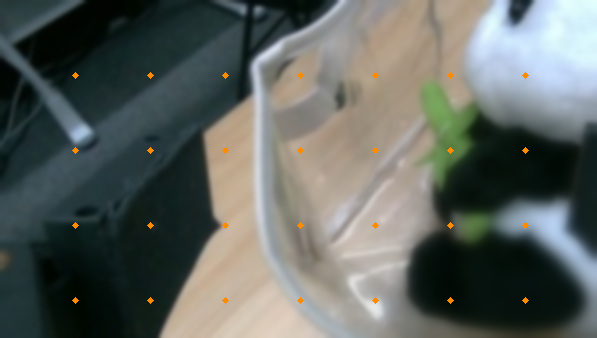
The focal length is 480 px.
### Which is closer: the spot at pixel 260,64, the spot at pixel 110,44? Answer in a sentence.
The spot at pixel 260,64 is closer.

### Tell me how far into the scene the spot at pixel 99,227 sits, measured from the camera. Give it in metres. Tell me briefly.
0.070 m from the camera.

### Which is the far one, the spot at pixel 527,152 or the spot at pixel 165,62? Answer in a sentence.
The spot at pixel 165,62 is farther.

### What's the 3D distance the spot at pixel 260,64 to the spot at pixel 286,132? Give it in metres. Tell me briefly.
~0.049 m

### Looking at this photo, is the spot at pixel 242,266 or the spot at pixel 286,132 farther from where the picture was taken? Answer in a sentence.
My answer is the spot at pixel 242,266.

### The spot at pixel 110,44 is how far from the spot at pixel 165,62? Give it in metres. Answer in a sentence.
My estimate is 0.343 m.

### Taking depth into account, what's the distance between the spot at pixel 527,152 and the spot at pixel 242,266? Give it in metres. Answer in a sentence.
I'd say 0.253 m.

